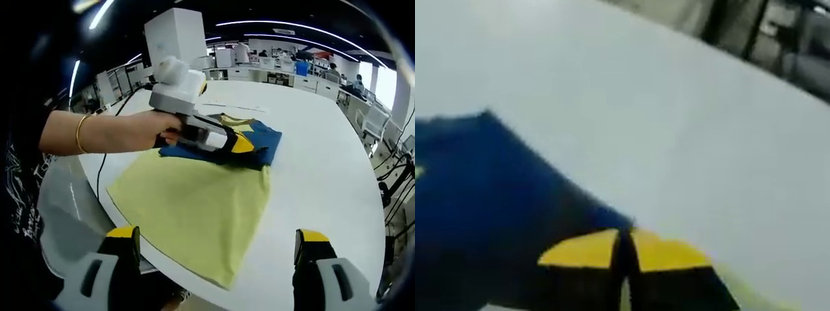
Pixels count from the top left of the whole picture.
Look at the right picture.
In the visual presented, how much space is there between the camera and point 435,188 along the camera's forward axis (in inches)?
6.94

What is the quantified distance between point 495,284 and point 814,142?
33.4 cm

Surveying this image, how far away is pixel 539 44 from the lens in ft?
1.186

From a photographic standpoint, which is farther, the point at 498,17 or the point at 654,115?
the point at 498,17

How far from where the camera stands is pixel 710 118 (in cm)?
30.9

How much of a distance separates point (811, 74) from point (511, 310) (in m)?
1.471

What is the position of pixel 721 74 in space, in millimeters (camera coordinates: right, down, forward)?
(130, -103, 395)

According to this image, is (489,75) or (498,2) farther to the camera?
(498,2)

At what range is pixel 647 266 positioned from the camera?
0.093 m

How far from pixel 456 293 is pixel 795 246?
0.216m

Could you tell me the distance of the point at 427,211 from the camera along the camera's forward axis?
0.163 m

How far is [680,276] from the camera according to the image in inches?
3.42

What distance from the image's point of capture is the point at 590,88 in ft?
1.008

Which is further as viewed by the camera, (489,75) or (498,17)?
(498,17)

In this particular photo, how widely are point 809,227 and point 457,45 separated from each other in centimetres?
40.1

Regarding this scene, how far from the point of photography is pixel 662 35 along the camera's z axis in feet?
1.524

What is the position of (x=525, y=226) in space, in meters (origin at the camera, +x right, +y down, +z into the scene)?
(-0.054, 0.041, 0.171)
